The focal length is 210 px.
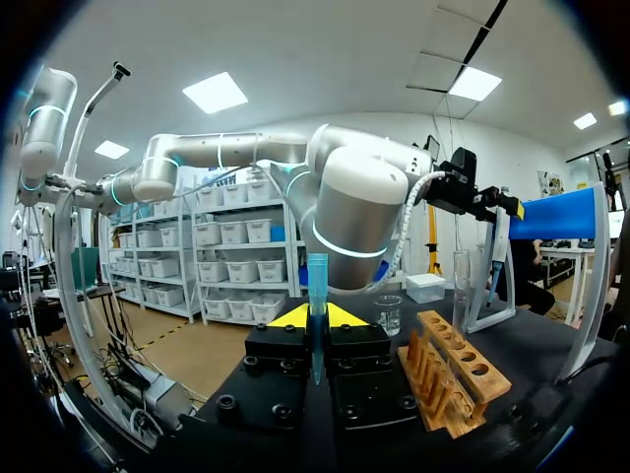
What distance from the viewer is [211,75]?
4.759ft

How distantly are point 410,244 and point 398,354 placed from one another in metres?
1.772

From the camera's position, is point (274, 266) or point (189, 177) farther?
point (189, 177)

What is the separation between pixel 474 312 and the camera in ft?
1.067

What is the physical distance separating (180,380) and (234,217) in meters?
1.999

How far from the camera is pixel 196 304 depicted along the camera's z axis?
226.5 centimetres

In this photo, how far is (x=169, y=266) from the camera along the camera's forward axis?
7.676 ft

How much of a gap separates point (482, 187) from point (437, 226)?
3.437ft

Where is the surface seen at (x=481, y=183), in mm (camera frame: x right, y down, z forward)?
(2362, -686, 2280)

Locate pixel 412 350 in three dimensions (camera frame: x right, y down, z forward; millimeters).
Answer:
(149, 189, 266)

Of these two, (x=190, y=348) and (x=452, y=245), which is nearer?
(x=190, y=348)

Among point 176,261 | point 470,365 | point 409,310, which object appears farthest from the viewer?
point 176,261

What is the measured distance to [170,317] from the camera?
6.963 feet

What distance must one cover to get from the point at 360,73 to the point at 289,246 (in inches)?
77.55

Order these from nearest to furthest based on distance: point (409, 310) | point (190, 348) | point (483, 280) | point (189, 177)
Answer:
point (483, 280) < point (409, 310) < point (190, 348) < point (189, 177)

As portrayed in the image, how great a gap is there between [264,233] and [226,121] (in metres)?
1.737

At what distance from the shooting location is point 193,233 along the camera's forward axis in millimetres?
2034

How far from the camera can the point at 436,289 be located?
0.564 m

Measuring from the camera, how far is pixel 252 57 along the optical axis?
4.443ft

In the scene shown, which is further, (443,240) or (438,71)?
(443,240)

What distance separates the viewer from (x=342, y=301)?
71.0 cm

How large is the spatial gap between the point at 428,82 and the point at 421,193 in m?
2.437

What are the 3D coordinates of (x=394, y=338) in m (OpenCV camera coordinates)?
(0.163, 0.234, 0.389)
